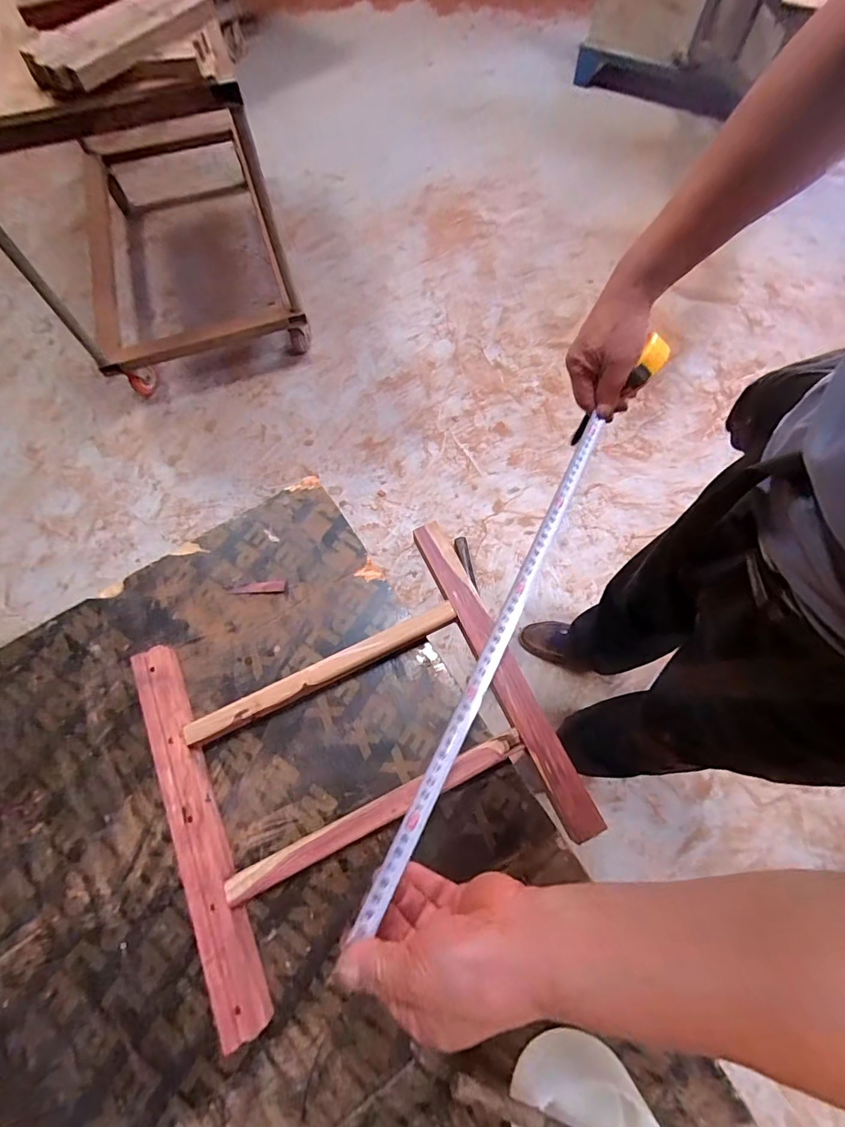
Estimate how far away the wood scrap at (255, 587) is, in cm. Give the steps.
Opposite edges: (231, 589), (286, 586)
Real size ≈ 6.2 cm
Size in pixels = √((286 - 231)² + (589 - 586)²) = 55 px
Focal length ≈ 450 px
Depth = focal length × real size / size in pixels = 450 × 6.2 / 55 = 50.7 cm
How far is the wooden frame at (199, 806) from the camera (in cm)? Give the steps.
Opposite edges: (204, 987), (581, 778)
Real size ≈ 40.9 cm
Size in pixels = √((581 - 204)² + (987 - 778)²) = 431 px
Depth = focal length × real size / size in pixels = 450 × 40.9 / 431 = 42.7 cm
